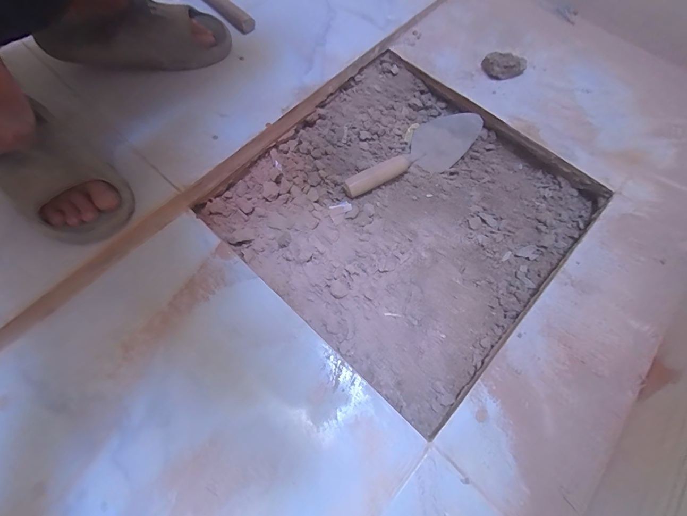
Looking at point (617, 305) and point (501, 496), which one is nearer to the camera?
point (501, 496)

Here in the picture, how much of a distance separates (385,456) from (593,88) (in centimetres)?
74.9

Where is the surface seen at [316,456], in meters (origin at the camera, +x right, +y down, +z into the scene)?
(-0.033, 0.244, 0.412)

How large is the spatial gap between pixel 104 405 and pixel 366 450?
1.110ft

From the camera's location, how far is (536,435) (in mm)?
418

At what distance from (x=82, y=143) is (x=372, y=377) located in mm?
551

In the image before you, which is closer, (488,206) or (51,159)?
(51,159)

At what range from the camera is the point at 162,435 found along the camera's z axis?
0.418 metres

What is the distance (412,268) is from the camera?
0.540m

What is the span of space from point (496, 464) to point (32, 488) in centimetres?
55.1

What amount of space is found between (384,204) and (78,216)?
1.482 feet

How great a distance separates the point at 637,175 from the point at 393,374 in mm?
530

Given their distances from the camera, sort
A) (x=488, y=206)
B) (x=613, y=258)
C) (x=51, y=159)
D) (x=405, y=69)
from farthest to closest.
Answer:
(x=405, y=69)
(x=488, y=206)
(x=613, y=258)
(x=51, y=159)

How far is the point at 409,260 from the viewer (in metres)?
0.544

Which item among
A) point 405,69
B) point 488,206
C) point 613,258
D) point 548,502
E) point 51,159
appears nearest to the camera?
point 548,502

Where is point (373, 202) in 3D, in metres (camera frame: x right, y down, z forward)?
(0.051, -0.095, 0.572)

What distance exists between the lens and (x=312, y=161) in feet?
1.971

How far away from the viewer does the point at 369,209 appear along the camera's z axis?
1.849 feet

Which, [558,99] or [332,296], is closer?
[332,296]

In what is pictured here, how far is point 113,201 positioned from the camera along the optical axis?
0.478m

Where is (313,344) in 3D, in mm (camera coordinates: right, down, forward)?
(-42, 120, 461)

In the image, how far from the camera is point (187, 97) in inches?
23.72

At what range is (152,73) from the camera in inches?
23.75
